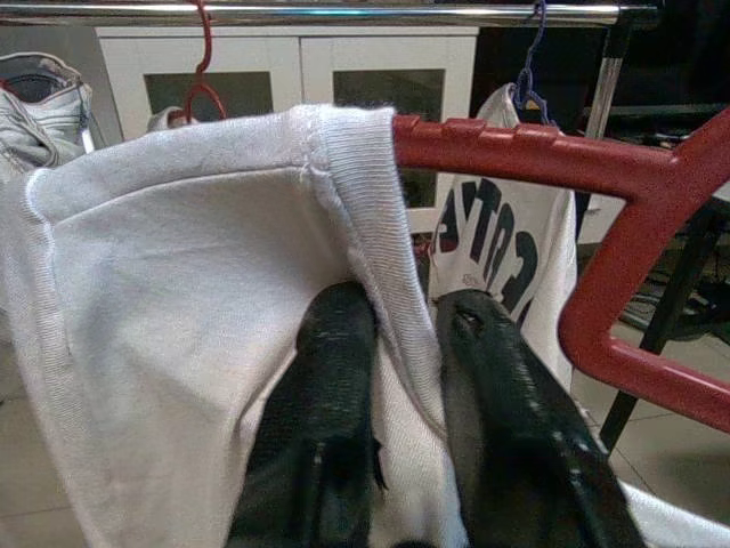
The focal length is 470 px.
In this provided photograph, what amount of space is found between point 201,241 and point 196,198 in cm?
1.1

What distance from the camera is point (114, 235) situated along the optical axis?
9.6 cm

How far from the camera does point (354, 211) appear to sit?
77mm

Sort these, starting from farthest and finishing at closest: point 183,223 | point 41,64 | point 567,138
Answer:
point 41,64 → point 183,223 → point 567,138

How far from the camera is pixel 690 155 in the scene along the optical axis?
6.7 centimetres

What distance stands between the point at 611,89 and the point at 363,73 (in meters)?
0.540

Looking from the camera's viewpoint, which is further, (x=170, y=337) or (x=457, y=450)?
(x=170, y=337)

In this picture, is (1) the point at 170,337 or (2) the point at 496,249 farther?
(2) the point at 496,249

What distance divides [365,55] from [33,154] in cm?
70.1

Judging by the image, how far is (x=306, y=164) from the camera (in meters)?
0.077

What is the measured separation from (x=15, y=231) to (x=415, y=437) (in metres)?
0.092

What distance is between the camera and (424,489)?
8.6cm

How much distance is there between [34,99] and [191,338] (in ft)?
1.922

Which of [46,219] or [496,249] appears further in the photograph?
[496,249]

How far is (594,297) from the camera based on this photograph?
76 mm

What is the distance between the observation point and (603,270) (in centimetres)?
7.5

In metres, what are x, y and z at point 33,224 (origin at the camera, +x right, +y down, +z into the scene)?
(-0.069, -0.011, 0.094)

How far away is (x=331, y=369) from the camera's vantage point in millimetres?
70

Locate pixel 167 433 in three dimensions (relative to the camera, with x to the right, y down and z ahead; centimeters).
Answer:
(-4.9, 3.8, 11.2)

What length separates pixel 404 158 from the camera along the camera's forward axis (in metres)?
0.070

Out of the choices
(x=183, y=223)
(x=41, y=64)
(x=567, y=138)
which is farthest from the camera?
(x=41, y=64)

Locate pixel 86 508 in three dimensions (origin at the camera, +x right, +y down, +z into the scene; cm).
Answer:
(-7.1, 5.8, 11.5)

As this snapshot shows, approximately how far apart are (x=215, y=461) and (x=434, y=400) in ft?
0.183
